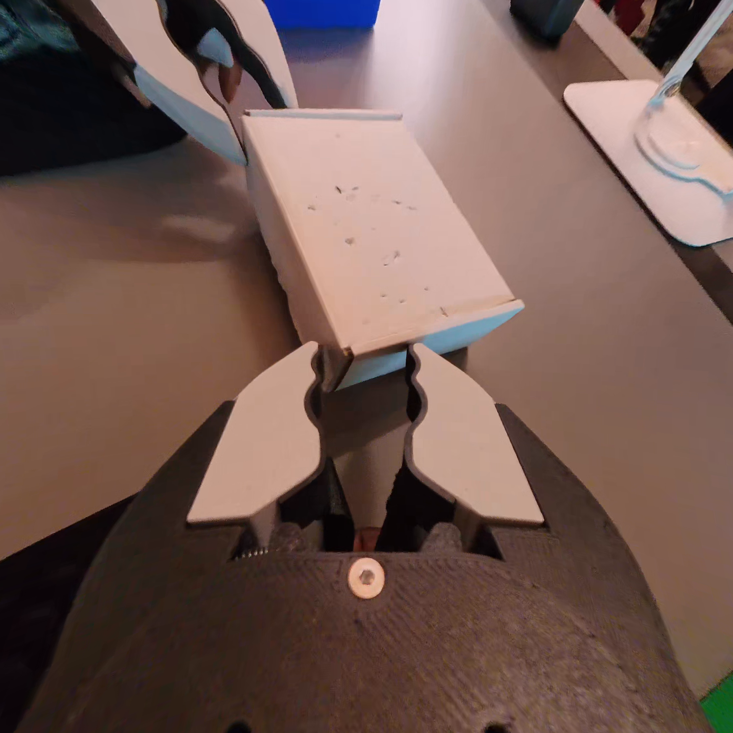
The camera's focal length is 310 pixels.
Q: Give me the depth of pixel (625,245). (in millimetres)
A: About 274 mm.
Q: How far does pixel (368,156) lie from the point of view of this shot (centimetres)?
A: The camera is 18.2 cm from pixel (368,156).
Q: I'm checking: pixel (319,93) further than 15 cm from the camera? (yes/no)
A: Yes.
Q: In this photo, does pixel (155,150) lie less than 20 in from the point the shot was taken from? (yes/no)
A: Yes.
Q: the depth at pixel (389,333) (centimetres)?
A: That's 13.9 cm.
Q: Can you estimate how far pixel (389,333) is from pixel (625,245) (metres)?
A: It comes to 0.275 m.
